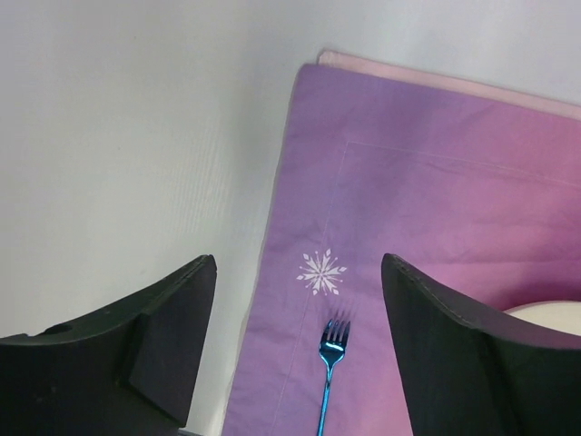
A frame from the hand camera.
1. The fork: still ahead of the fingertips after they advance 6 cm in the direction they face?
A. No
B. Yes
A
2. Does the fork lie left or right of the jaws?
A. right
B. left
A
